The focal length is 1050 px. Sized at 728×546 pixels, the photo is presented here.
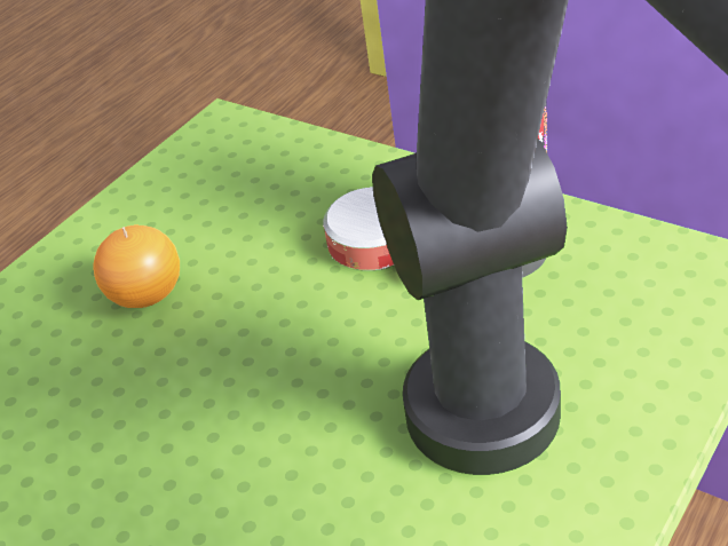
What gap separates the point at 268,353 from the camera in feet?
2.877

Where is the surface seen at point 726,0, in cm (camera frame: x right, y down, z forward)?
(12.8, -9.6, 36.9)

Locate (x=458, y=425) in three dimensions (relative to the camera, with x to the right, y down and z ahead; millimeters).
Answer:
(67, 108, 749)

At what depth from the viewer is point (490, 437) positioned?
0.737m

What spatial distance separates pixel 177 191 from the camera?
1.065 metres

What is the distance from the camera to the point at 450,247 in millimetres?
624

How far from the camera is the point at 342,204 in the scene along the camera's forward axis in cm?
95.8

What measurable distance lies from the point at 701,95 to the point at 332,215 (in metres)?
0.538

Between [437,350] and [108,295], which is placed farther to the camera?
[108,295]

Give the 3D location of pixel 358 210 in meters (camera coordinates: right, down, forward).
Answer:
(-0.005, -0.057, 0.948)

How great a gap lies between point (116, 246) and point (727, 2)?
0.635 metres

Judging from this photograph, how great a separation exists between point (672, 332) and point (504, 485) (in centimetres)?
20.0

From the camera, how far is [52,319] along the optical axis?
0.942m

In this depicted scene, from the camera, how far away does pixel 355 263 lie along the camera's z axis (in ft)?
3.052

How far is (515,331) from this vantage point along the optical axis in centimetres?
70.8

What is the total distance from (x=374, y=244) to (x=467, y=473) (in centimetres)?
24.0

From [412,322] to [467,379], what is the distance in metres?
0.164

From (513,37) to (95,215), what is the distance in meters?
0.665

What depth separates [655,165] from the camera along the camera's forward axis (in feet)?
4.384
